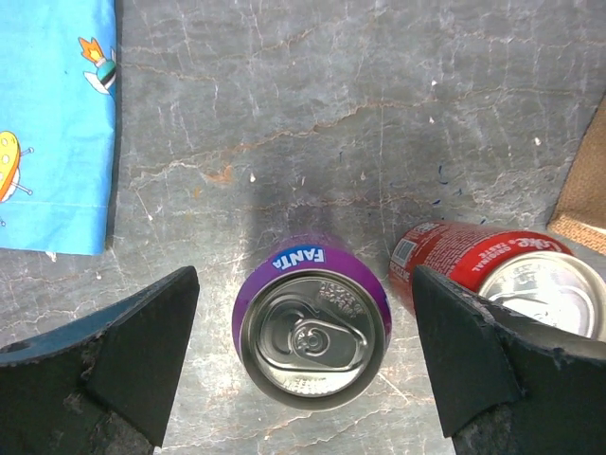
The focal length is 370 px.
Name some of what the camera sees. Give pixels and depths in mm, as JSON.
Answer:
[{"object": "red Coke can", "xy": [492, 265], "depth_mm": 136}, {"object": "blue printed cloth", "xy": [52, 123], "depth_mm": 228}, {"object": "worktop", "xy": [284, 85], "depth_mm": 238}, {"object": "purple Fanta can", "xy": [312, 332], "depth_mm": 135}]

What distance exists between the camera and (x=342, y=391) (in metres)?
0.138

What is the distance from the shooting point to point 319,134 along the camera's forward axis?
0.789 ft

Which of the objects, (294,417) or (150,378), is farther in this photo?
(294,417)

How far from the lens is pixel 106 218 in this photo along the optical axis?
0.236m

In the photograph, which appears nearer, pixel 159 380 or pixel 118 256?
pixel 159 380

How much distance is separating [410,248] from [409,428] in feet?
0.453

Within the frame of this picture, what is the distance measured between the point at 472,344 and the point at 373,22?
0.215 m

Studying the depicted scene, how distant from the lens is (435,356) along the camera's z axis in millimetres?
122

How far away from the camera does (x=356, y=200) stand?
0.244 m

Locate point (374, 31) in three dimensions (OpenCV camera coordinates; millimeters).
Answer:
(42, -126, 236)

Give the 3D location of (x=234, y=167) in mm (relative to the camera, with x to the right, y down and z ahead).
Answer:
(-49, -39, 241)

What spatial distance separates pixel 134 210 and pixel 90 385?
18.5 cm

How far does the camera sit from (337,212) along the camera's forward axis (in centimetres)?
24.5

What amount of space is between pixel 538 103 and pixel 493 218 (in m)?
0.081

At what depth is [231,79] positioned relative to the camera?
0.237 m

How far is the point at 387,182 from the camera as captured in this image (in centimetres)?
24.4

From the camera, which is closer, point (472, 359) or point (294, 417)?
point (472, 359)
